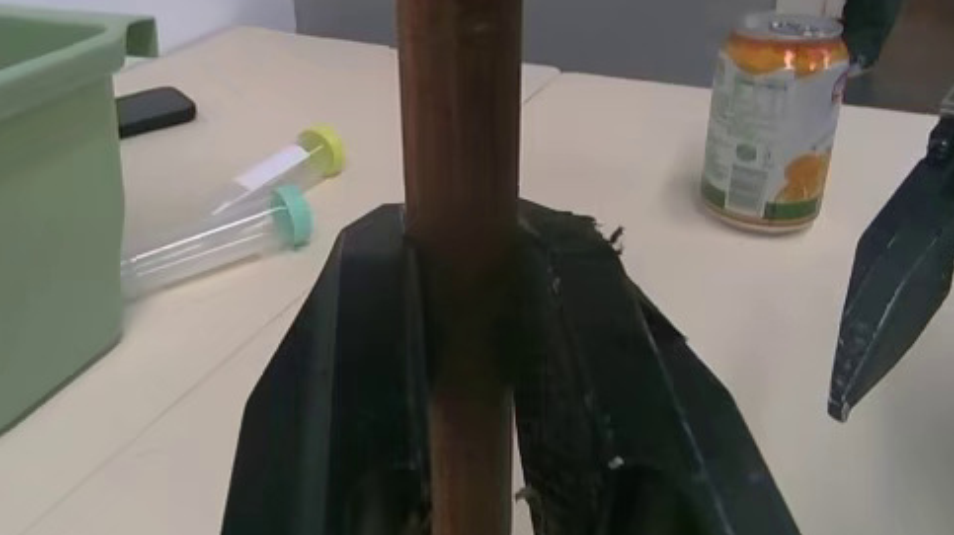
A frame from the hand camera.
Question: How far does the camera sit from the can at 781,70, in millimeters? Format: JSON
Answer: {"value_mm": 359}

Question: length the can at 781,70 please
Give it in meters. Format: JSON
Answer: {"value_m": 0.107}

